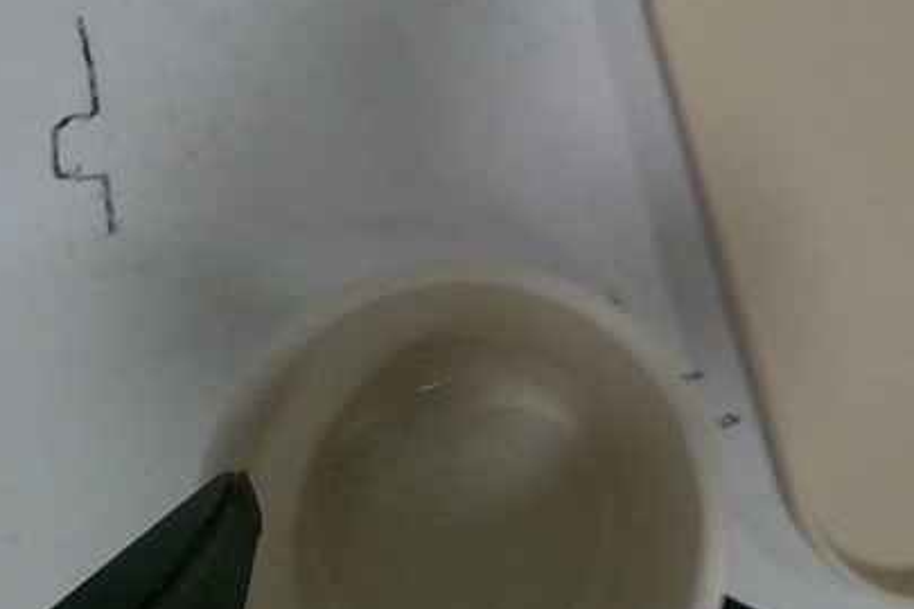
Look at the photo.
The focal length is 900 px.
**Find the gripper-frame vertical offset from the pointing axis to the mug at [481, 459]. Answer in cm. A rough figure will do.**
Down by 9 cm.

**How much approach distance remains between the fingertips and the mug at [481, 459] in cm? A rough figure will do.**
11 cm.

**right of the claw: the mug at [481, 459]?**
Nope.

